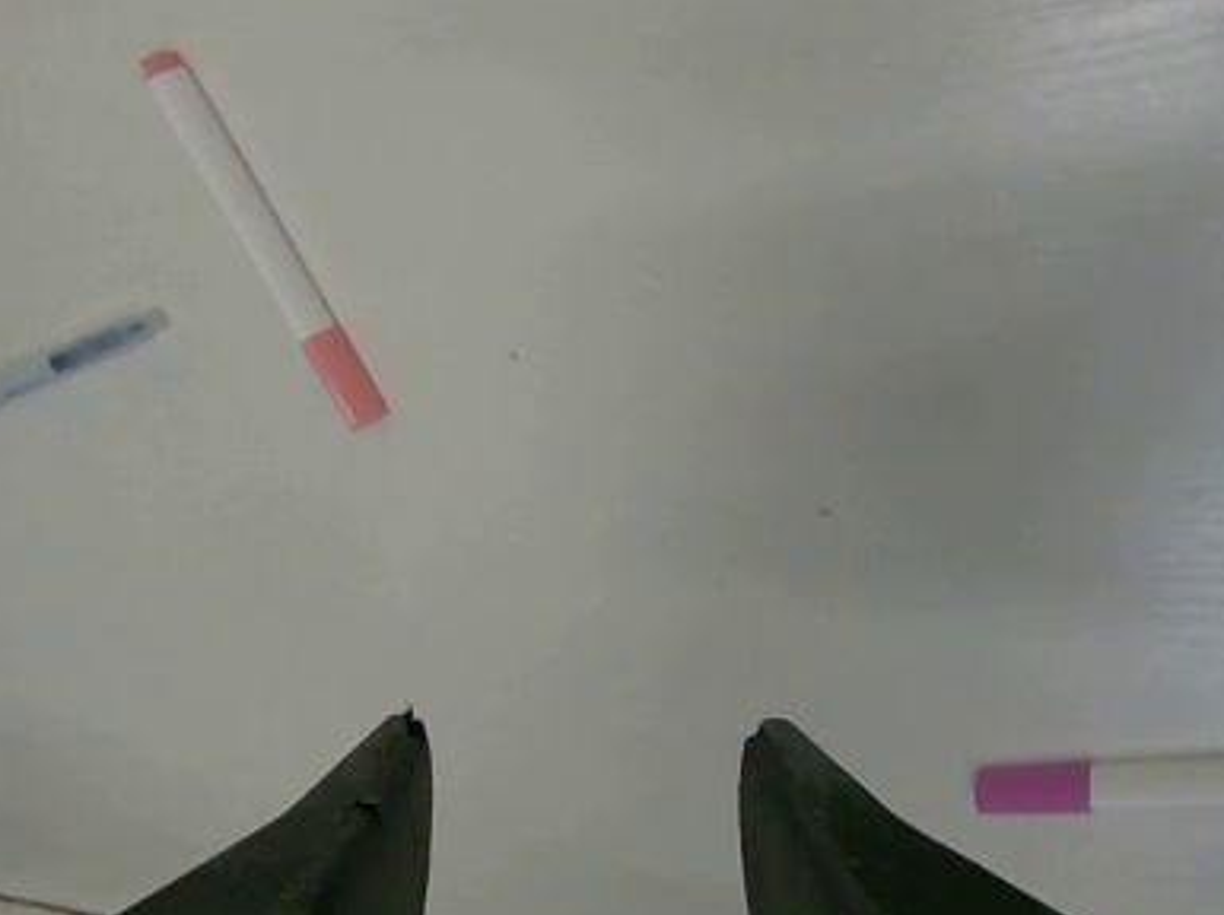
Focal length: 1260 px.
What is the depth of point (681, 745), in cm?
38.0
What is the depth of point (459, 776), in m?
0.428
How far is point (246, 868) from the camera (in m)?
0.098
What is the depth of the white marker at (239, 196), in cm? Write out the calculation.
Actual size ≈ 12.3 cm
Endpoints: (157, 55), (370, 420)
Apparent size = √((370 - 157)² + (420 - 55)²) = 423 px
Depth = focal length · actual size / apparent size = 1260 · 12.3 / 423 = 36.6 cm
